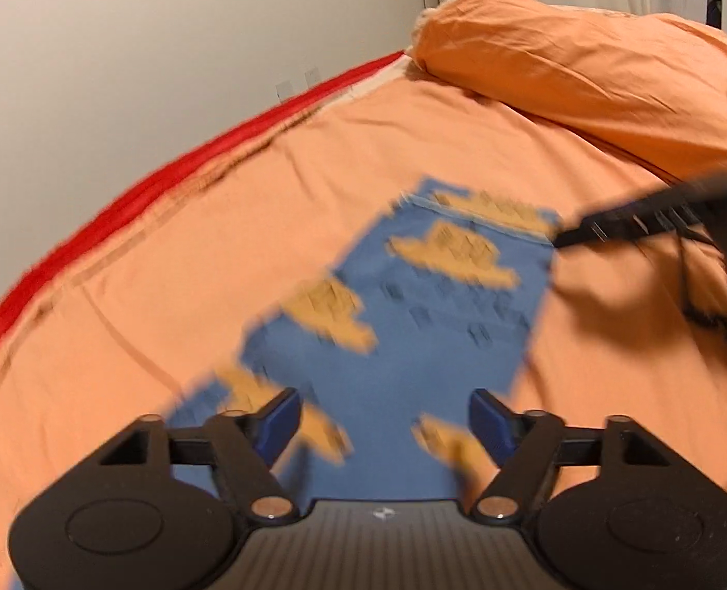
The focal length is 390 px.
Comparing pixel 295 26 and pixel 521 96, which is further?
pixel 295 26

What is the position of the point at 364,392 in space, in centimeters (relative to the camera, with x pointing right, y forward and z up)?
(0.0, 21.5, -5.6)

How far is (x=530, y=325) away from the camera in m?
0.225

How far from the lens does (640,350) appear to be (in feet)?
0.670

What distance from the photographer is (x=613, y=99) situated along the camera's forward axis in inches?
12.81

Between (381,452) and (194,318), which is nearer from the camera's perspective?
(381,452)

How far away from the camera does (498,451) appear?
0.107m

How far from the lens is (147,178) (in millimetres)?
522

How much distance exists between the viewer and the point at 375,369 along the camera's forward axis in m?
0.224

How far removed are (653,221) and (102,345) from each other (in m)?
0.420

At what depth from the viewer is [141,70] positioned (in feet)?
3.342

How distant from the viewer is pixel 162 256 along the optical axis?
0.356m

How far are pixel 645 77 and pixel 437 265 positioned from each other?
1.124ft

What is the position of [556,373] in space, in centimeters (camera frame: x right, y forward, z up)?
(11.4, 20.6, -4.7)

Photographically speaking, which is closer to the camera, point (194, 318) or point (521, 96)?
point (194, 318)

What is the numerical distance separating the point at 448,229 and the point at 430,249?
25 millimetres

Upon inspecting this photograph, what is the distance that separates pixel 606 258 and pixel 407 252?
16.3 cm

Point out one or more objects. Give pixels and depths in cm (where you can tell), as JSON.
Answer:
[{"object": "orange bed sheet", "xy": [563, 409]}, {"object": "orange pillow", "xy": [589, 78], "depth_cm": 33.7}]
